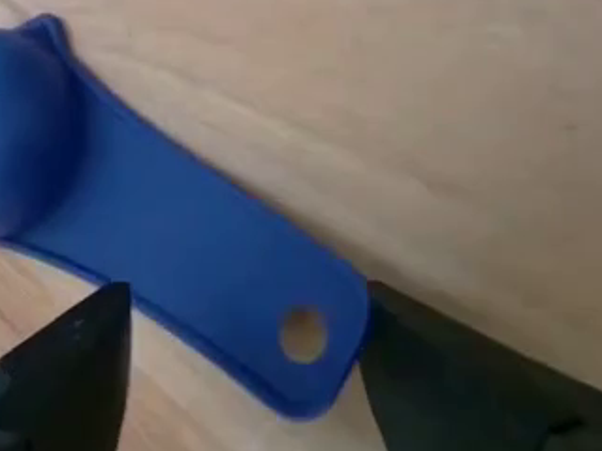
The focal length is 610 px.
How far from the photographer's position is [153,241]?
12.4 centimetres

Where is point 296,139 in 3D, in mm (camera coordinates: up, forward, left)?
(17, 121, 1)

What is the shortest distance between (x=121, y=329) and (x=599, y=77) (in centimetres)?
8.6

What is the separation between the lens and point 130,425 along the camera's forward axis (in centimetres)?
12.9

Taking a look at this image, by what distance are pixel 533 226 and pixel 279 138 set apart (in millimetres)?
48

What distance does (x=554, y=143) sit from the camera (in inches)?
4.24

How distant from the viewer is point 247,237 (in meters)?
0.119

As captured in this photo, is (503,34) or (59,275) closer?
(503,34)

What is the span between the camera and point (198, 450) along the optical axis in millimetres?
124

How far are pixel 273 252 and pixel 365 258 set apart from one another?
0.017m

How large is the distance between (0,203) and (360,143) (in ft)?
0.246

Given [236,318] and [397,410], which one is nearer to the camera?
[397,410]

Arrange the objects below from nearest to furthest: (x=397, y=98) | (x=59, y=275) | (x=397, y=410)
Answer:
(x=397, y=410), (x=397, y=98), (x=59, y=275)

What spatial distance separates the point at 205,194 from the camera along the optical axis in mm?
122

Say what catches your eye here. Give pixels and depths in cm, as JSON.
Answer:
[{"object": "dark blue cup", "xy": [130, 235], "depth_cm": 12.6}]

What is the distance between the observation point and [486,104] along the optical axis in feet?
0.365

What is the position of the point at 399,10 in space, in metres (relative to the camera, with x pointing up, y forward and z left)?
(0.040, 0.117, -0.018)

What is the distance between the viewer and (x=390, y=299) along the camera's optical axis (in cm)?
10.2
